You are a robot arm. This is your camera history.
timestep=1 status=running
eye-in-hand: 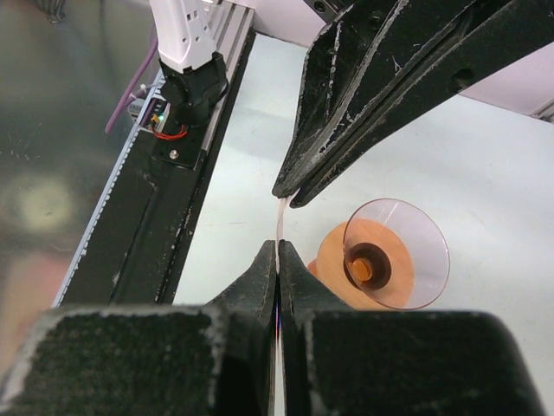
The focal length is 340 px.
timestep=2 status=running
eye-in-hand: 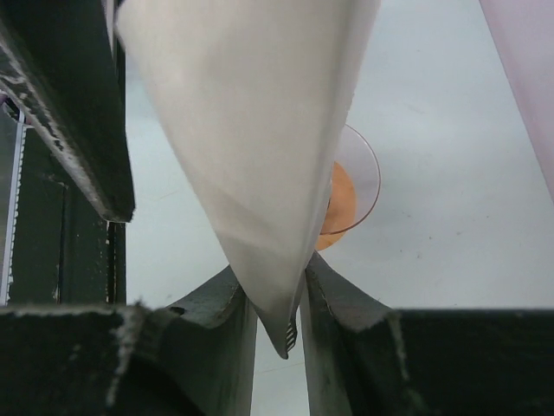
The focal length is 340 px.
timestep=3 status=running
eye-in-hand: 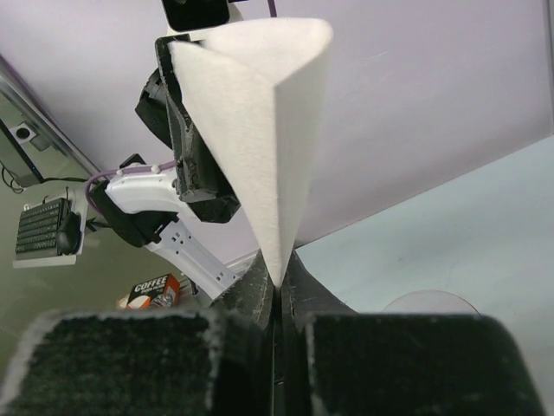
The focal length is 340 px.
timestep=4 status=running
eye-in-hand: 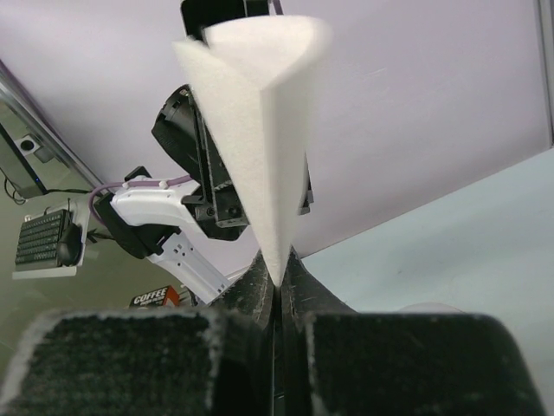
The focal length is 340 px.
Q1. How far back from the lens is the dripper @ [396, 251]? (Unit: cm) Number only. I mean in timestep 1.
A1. 40.7

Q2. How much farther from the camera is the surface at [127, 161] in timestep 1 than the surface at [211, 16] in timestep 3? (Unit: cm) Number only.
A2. 30.6

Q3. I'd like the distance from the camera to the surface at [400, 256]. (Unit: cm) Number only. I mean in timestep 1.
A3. 40.5

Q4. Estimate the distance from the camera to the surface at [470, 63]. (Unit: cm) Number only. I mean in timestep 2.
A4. 64.4

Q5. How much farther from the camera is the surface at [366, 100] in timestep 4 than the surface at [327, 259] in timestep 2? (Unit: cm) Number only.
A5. 24.7

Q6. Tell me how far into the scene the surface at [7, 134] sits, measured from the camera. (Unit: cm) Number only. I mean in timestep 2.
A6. 49.0

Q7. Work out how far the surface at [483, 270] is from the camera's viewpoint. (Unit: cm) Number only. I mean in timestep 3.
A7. 59.2

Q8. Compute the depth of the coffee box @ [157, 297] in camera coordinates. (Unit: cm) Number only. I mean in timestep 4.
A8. 98.8

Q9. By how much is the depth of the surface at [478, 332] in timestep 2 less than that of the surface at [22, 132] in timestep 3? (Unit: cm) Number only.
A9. 68.6

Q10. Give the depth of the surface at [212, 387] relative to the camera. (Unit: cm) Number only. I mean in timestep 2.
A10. 6.1

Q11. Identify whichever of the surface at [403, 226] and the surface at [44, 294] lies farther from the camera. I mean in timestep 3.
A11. surface at [44, 294]

